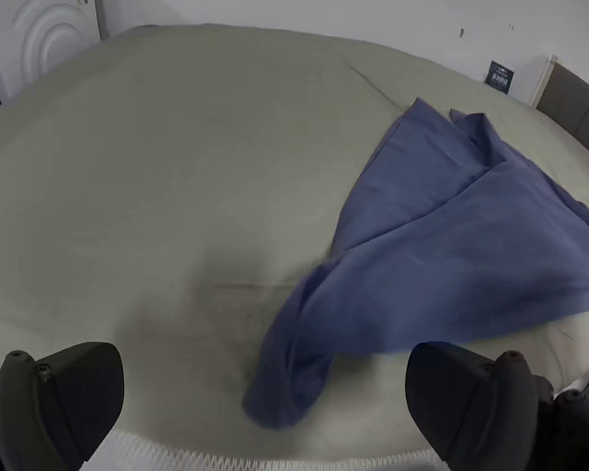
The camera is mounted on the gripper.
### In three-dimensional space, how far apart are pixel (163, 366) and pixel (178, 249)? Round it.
10 cm

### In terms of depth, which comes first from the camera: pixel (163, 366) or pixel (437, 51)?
pixel (163, 366)

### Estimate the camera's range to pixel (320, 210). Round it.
26 cm

